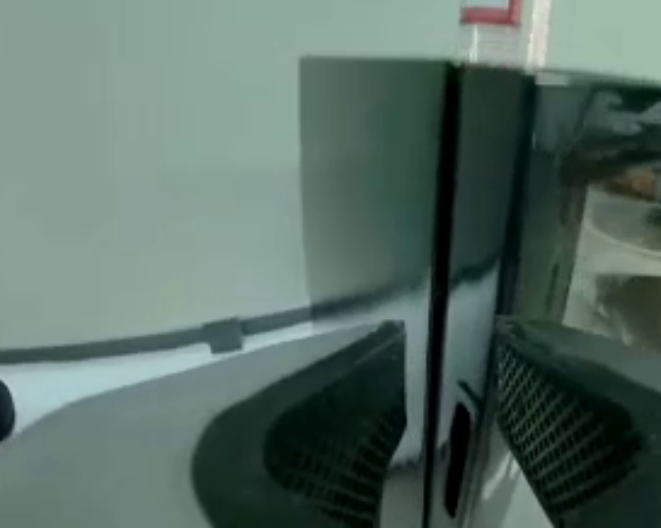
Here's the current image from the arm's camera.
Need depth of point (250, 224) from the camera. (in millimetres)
Somewhere near 817mm.
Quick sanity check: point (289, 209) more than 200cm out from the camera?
no
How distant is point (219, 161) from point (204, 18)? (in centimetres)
Estimated: 27.1cm.
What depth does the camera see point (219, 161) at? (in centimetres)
It's about 72.2cm away.
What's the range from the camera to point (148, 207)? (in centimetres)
Somewhere near 73.3cm.
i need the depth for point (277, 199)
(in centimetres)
It's roughly 80.0cm from the lens.
